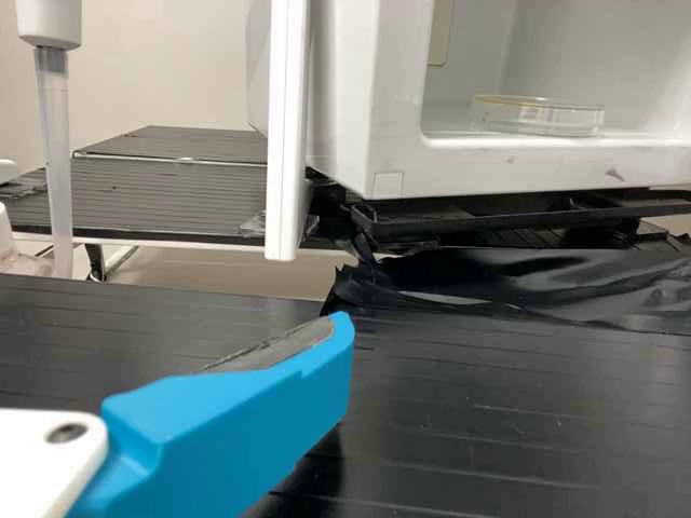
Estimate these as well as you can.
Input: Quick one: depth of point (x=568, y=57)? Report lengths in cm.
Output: 49.6 cm.
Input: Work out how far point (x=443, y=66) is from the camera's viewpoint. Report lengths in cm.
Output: Roughly 55.6 cm from the viewpoint.
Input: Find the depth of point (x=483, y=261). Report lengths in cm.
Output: It's roughly 32.6 cm from the lens.
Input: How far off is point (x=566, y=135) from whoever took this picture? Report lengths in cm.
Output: Approximately 34.9 cm.
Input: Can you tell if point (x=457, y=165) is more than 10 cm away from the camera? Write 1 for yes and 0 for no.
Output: 1
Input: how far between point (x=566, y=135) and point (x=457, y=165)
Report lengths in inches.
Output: That's roughly 4.1 in.
